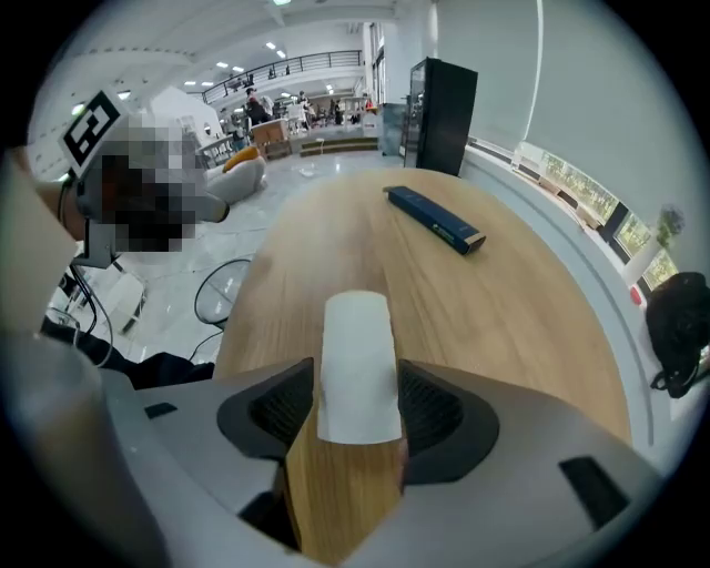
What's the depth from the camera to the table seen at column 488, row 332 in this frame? 12.6cm
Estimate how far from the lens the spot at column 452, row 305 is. 14.7cm
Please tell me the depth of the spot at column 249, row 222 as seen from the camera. 115.4cm
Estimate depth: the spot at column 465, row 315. 14.0cm
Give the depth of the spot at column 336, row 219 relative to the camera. 25.0cm
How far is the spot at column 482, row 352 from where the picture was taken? 11.6cm
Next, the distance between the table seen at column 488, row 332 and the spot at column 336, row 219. 24.2cm
